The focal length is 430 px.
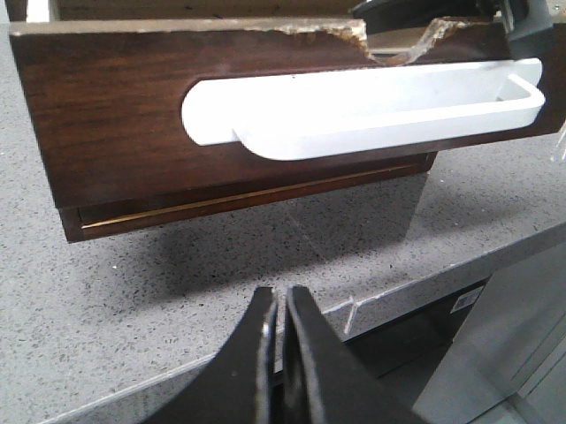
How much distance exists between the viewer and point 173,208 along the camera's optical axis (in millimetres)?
357

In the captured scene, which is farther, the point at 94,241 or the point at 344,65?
the point at 94,241

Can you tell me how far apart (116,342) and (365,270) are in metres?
0.186

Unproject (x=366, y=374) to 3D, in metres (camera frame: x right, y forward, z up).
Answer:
(0.014, 0.074, -0.031)

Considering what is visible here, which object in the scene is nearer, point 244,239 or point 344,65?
point 344,65

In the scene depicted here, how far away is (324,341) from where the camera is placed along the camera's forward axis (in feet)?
0.277

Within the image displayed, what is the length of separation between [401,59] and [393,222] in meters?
0.209

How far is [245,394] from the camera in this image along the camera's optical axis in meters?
0.067

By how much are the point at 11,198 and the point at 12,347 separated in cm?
15.4

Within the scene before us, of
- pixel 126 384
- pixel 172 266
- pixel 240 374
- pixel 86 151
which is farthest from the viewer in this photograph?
pixel 172 266

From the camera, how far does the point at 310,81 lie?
18.2 cm

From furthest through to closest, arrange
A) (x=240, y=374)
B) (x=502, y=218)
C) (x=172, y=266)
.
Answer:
(x=502, y=218) > (x=172, y=266) > (x=240, y=374)

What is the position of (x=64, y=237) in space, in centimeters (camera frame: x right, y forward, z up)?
(-17.1, 34.3, -3.3)

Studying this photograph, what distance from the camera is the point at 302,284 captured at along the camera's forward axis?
327mm

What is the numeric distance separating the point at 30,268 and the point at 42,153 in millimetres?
189

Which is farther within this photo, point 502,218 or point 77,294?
point 502,218

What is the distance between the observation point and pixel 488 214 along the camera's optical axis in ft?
1.358

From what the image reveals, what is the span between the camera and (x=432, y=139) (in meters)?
0.196

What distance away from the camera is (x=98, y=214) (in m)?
0.329

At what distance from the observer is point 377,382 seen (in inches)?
2.80

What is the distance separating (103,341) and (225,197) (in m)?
0.148

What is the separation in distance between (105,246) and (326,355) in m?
0.298

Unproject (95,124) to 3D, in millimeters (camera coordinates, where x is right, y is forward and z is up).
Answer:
(-71, 166, 26)
